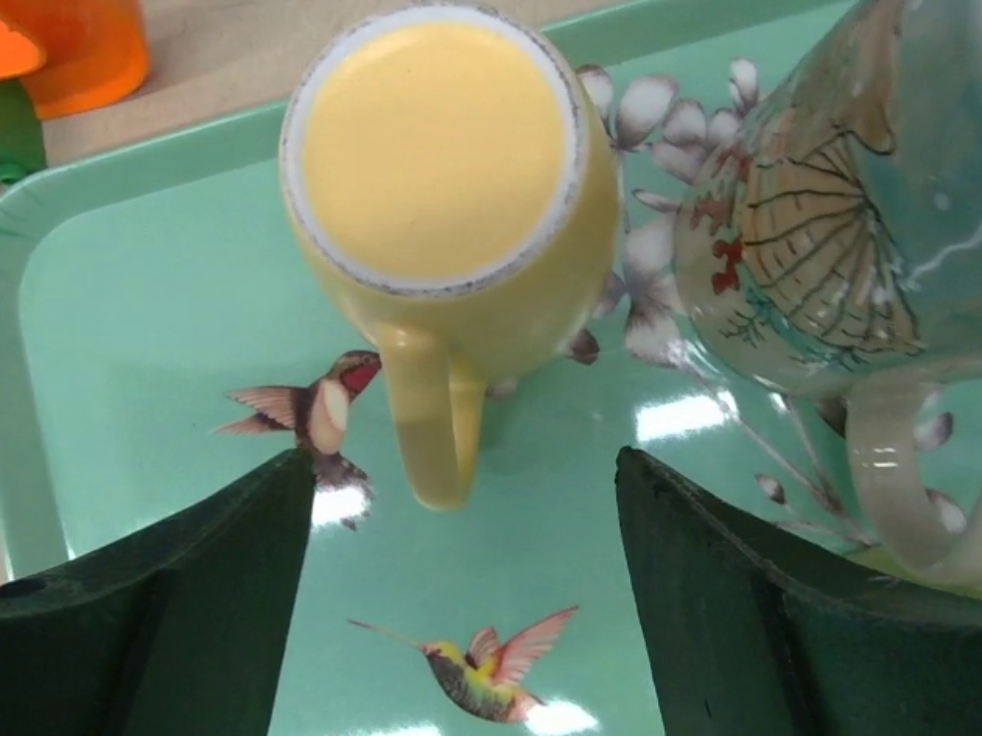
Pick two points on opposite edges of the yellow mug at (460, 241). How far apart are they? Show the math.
Physical size ≈ 6.0 cm
Edges: (332, 301), (615, 170)
Size in pixels = √((615 - 332)² + (301 - 170)²) = 312 px
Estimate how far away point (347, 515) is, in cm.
22.7
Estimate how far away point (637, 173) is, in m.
0.22
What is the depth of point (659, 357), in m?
0.22
